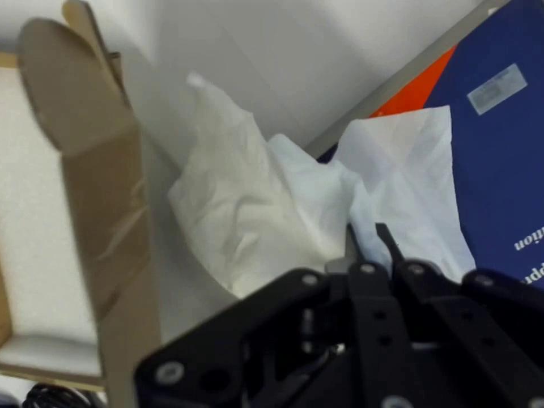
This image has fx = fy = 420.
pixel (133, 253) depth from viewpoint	15 centimeters.
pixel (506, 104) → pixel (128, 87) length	23 centimeters.
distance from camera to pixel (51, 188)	31 centimeters.
